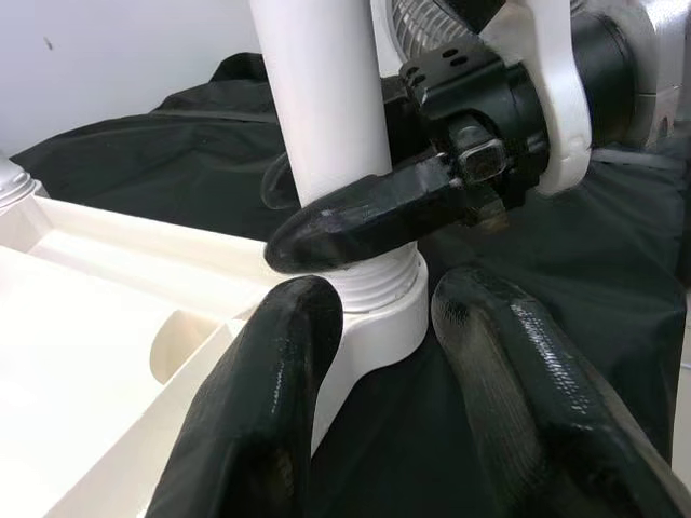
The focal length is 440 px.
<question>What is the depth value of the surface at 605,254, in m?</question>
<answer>~0.256 metres</answer>
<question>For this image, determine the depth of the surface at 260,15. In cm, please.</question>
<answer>~13.4 centimetres</answer>
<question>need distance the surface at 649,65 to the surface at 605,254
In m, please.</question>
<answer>~0.153 metres</answer>
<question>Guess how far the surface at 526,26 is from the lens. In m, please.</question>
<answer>~0.122 metres</answer>
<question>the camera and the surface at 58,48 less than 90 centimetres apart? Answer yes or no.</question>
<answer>Yes</answer>
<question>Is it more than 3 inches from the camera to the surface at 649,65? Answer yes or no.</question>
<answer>Yes</answer>
